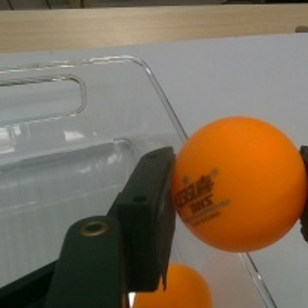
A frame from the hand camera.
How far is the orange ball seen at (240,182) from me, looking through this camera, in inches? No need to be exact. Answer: The orange ball seen at (240,182) sits about 3 in away.
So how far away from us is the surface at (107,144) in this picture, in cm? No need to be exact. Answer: About 25 cm.
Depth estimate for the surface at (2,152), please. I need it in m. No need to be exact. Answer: The surface at (2,152) sits about 0.24 m away.
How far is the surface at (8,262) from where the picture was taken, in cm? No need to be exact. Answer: 20 cm or so.
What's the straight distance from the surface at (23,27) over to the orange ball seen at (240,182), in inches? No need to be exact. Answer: About 14 in apart.
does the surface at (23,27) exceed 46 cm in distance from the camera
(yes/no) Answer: No.
